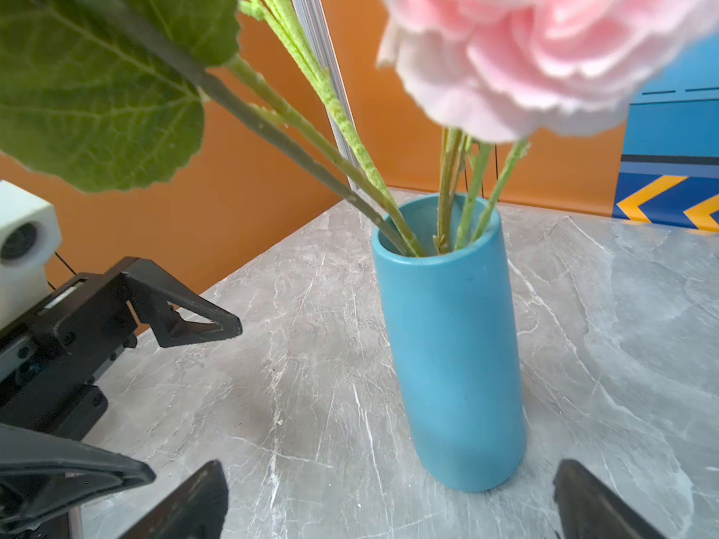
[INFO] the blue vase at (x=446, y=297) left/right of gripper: right
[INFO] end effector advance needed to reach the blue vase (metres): 0.085
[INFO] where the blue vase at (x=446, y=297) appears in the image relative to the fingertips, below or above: above
